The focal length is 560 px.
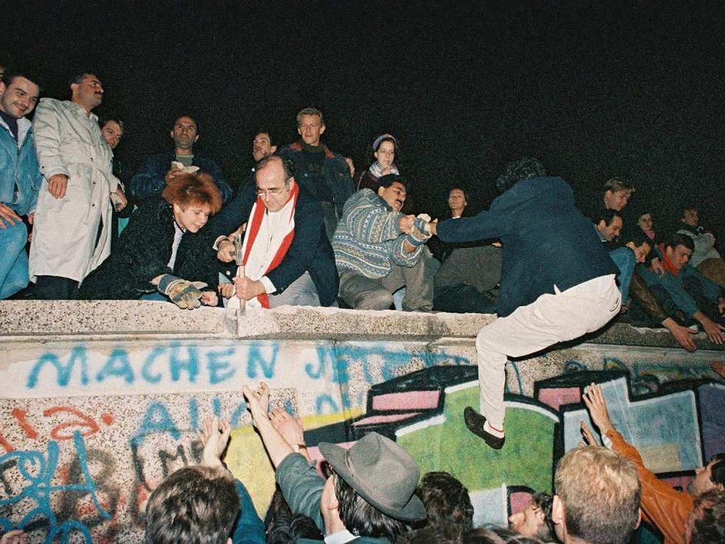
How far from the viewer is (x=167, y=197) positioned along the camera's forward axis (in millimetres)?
4165

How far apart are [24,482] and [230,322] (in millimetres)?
1592

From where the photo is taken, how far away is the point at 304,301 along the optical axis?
466cm

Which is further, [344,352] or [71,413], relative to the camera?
[344,352]

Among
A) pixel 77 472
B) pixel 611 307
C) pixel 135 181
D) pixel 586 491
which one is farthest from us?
pixel 135 181

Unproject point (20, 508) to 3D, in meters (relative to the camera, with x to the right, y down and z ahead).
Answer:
(-2.05, 1.42, 3.35)

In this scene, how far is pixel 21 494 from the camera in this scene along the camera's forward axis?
337 cm

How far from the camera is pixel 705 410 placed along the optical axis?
702 cm

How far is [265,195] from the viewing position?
4633 mm

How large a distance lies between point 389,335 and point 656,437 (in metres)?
3.77

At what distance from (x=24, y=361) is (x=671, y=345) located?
6.70 metres

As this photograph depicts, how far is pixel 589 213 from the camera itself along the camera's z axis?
280 inches

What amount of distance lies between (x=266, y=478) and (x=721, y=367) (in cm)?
619

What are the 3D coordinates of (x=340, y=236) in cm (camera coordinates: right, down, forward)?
(-20, -33, 522)

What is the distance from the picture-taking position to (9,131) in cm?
413

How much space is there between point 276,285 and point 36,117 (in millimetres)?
2246

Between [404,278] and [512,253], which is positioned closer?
[512,253]

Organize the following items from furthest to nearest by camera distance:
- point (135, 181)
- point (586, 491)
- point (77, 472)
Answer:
point (135, 181)
point (77, 472)
point (586, 491)

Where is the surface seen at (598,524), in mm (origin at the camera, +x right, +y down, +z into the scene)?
(1194, 1279, 2822)

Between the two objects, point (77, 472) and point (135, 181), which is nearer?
point (77, 472)

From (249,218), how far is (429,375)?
2110mm

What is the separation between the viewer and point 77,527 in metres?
3.46

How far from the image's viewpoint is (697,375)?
7.03m
